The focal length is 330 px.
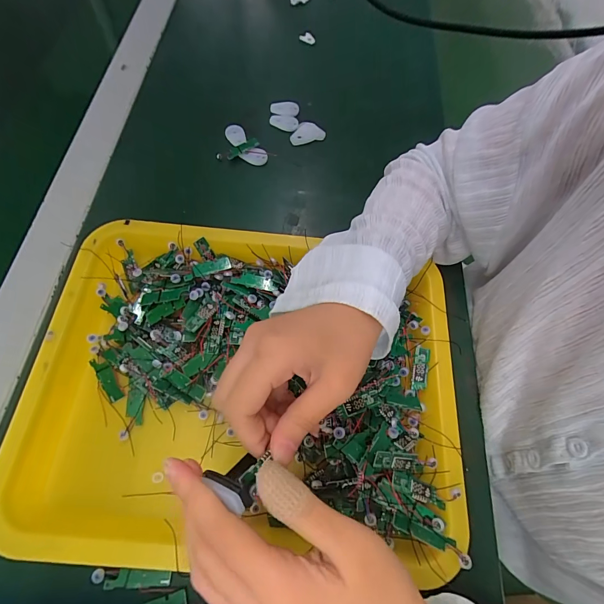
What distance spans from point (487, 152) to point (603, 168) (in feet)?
0.245

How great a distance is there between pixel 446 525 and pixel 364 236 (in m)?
0.213

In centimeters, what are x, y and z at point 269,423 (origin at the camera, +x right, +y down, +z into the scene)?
(-1.9, 6.8, 18.7)

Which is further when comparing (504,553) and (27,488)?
(504,553)

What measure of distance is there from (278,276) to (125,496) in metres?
0.210

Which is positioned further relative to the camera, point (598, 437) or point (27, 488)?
point (27, 488)

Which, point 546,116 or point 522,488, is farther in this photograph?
point 522,488

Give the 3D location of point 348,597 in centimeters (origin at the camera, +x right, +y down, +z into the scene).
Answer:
(2.0, 12.6, 14.2)

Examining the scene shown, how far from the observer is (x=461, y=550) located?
22.3 cm

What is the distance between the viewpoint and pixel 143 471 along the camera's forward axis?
258mm

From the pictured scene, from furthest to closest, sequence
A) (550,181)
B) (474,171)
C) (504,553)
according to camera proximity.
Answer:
(504,553) → (474,171) → (550,181)

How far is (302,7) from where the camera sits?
566 millimetres

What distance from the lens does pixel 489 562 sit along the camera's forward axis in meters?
0.250

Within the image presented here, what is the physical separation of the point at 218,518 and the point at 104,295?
227mm

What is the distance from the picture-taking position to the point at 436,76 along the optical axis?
63.3 cm

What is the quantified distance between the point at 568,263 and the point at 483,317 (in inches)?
4.03

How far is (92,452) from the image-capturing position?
0.259 m

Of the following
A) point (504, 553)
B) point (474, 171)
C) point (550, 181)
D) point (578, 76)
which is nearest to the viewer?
point (578, 76)

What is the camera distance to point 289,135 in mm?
414

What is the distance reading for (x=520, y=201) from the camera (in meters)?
0.240

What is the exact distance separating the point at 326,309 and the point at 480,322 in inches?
7.02

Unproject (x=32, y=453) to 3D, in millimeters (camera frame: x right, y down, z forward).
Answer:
(-198, 111, 245)

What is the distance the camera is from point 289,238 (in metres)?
0.315
